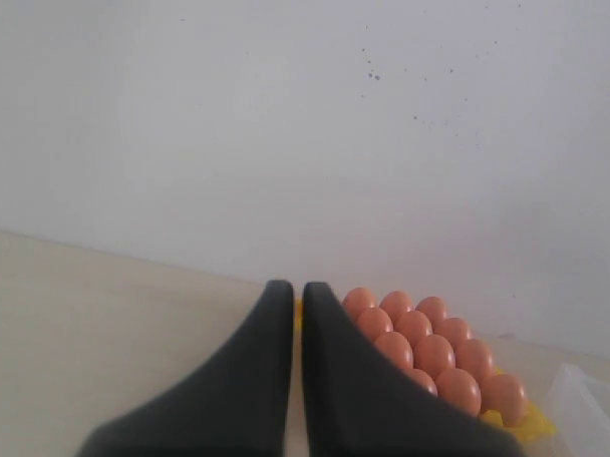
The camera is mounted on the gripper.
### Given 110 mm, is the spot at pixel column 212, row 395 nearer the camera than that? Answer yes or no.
Yes

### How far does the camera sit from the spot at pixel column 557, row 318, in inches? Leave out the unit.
28.7

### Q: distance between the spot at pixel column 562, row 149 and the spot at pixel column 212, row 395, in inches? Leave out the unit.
26.1

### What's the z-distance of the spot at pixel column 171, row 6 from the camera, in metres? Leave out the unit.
0.584

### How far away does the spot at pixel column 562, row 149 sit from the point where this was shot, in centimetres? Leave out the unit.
62.5

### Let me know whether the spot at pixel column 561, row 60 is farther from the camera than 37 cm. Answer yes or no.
Yes

